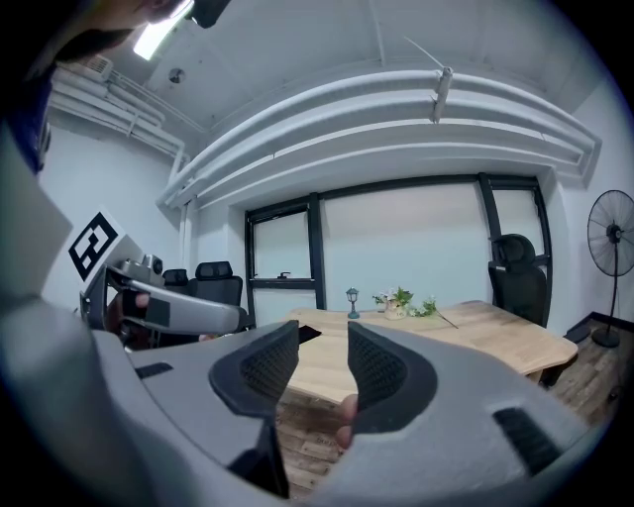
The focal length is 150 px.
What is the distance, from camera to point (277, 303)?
1.560 metres

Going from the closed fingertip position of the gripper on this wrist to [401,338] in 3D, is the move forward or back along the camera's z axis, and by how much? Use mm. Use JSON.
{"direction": "back", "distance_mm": 34}

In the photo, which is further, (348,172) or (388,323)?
(348,172)

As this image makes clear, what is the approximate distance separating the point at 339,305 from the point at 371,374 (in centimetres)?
137.4

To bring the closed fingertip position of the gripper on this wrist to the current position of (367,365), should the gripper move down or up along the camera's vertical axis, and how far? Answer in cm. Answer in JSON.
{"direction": "down", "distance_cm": 2.1}

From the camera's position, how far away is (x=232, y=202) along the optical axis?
1.490 meters

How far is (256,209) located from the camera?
5.624 ft

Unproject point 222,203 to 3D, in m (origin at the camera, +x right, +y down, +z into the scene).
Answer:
(-1.155, -0.543, 1.558)

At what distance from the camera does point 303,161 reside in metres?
1.200

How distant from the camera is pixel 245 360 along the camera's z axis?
58 millimetres

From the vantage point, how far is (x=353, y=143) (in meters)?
1.004

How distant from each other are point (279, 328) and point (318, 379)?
17.07 inches

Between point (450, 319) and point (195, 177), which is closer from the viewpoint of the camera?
point (450, 319)

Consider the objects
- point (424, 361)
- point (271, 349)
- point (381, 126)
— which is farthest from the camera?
point (381, 126)

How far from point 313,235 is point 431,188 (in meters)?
1.193

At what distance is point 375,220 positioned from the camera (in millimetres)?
1295

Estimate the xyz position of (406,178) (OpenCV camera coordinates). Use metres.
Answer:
(0.792, -0.636, 1.164)

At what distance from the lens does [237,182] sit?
141.1 cm

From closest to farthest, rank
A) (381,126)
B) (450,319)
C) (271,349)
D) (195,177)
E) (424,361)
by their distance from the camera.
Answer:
(424,361) → (271,349) → (450,319) → (381,126) → (195,177)

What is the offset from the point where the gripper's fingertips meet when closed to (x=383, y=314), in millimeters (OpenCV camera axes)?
(411, 357, 739)

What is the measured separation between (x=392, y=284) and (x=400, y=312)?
51.3 cm

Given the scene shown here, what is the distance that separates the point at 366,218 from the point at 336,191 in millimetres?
386

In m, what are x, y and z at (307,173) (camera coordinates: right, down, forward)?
(-0.098, -0.639, 1.185)

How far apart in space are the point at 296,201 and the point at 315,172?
16.93 inches

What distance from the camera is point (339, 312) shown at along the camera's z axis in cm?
97.5

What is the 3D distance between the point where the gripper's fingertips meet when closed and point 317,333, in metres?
0.675

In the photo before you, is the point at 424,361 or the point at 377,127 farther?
the point at 377,127
